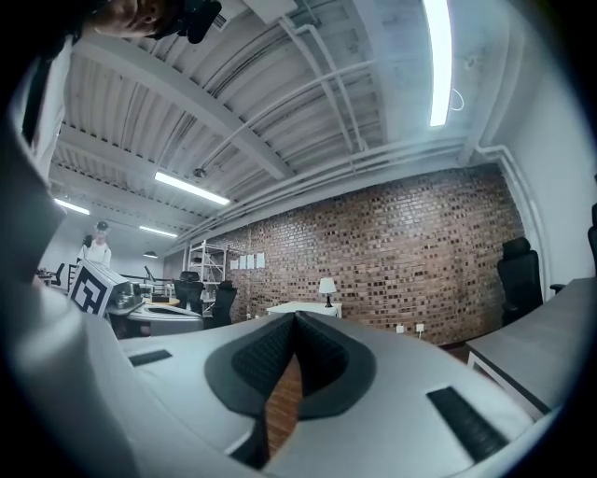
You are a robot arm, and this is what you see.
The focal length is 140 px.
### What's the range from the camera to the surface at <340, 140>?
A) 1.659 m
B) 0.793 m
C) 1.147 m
A) 1.659 m

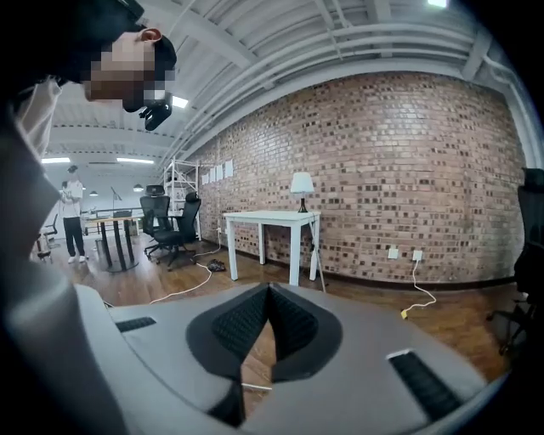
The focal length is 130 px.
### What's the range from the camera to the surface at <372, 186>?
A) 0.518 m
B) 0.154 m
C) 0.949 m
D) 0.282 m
C) 0.949 m

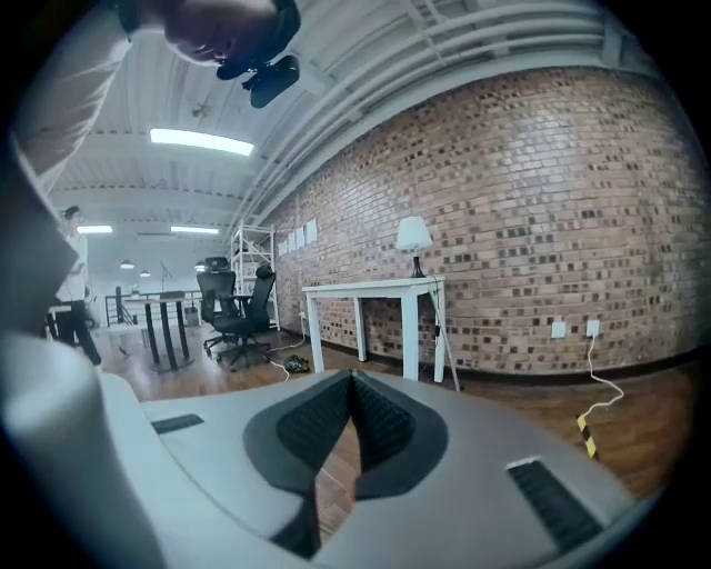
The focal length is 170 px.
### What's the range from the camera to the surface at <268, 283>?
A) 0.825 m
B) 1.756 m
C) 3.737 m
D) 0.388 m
B) 1.756 m

